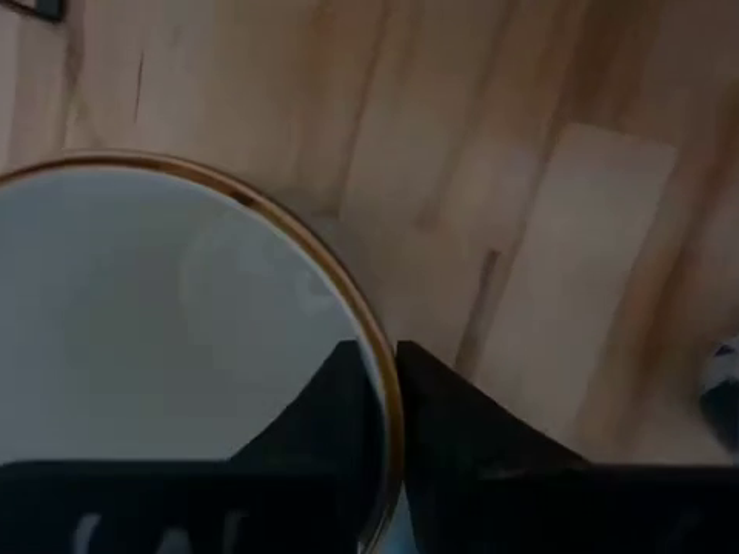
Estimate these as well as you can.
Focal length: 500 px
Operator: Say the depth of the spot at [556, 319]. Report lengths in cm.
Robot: Roughly 19.9 cm.
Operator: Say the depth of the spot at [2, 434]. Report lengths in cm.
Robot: Roughly 11.9 cm.
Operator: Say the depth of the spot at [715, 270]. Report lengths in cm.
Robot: Roughly 19.3 cm.
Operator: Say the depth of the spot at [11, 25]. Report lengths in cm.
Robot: Roughly 18.2 cm.
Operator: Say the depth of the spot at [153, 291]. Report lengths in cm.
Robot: Roughly 12.2 cm.
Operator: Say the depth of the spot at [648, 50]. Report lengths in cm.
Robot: Roughly 17.9 cm.
